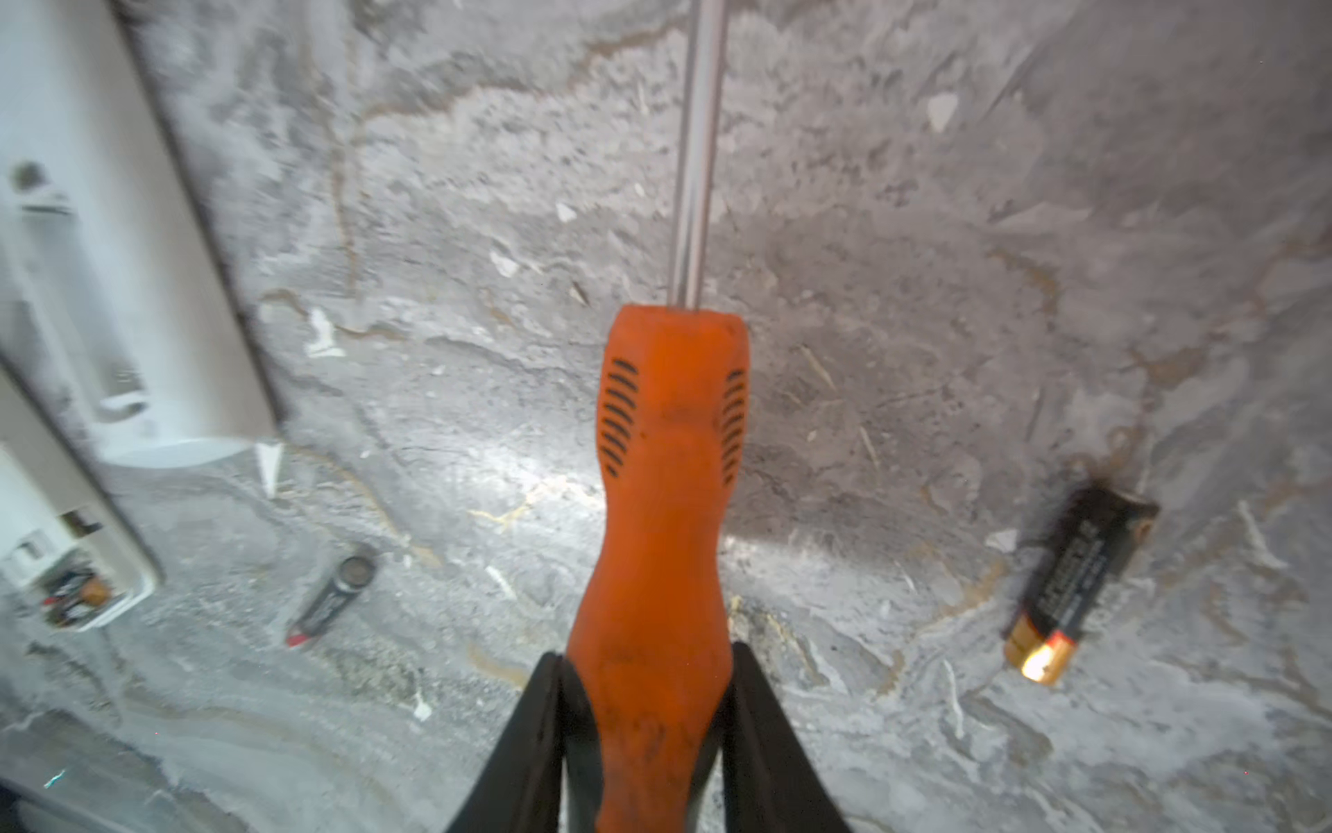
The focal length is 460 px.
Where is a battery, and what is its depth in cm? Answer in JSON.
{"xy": [1107, 522], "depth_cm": 9.2}
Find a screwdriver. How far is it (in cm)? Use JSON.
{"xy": [649, 643], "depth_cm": 7.1}
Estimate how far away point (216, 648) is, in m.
0.181
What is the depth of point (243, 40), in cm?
11.3
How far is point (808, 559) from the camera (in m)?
0.117
